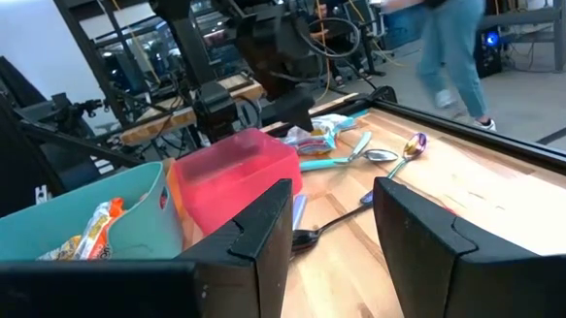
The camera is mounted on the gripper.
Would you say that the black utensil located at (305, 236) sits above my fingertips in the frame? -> no
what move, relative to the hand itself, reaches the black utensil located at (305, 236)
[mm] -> left by 15, down by 190, forward by 228
